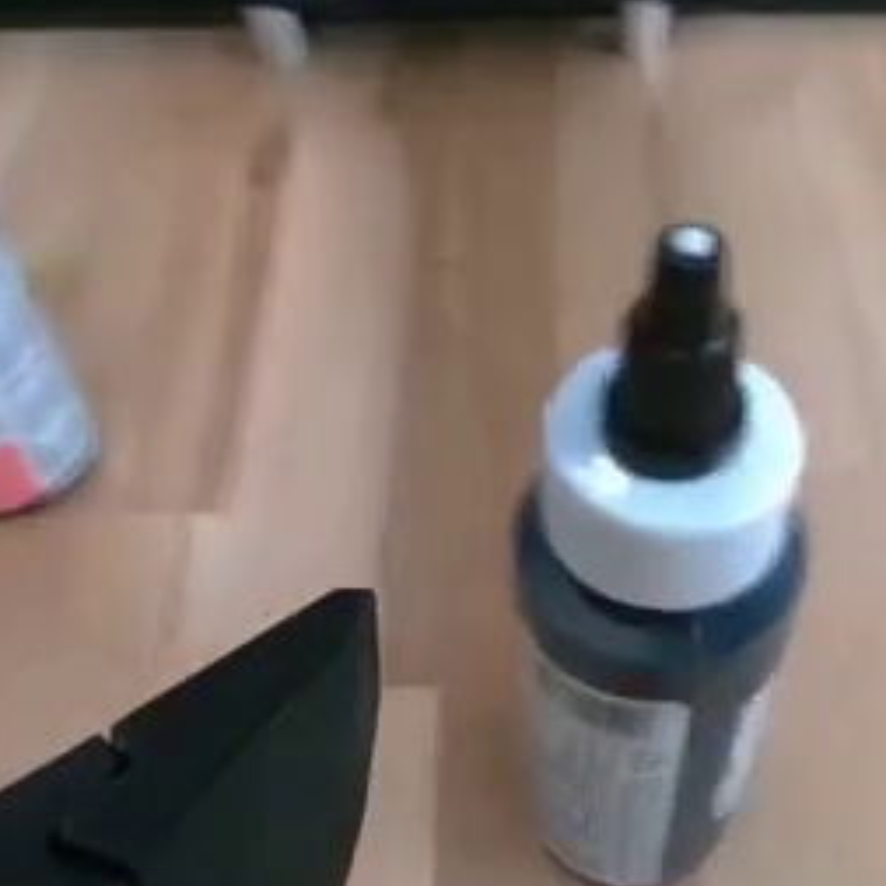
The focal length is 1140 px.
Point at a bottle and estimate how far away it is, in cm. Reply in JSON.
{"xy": [663, 534], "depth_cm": 11.3}
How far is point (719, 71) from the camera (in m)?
0.32
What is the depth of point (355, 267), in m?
0.27
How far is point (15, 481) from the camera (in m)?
0.22
